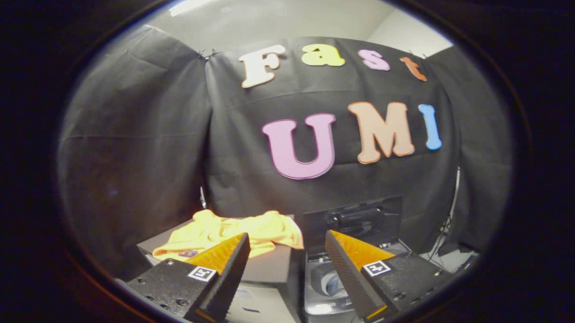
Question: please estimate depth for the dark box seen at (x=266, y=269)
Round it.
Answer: around 19 centimetres

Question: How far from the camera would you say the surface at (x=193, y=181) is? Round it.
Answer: around 65 centimetres

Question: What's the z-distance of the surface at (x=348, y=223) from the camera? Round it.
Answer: around 42 centimetres

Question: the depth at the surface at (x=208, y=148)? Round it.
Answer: around 72 centimetres

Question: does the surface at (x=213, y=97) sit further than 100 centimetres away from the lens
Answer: no

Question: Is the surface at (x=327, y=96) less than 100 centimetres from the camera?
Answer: yes

